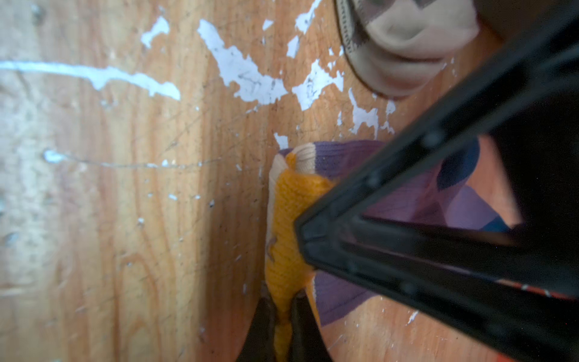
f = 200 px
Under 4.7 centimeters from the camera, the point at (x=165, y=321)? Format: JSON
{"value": false}
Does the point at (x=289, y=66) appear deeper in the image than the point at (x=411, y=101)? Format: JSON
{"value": false}
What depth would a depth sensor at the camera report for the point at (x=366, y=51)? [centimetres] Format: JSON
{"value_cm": 9.9}
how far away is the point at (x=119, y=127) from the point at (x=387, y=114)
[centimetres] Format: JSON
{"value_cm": 13.6}
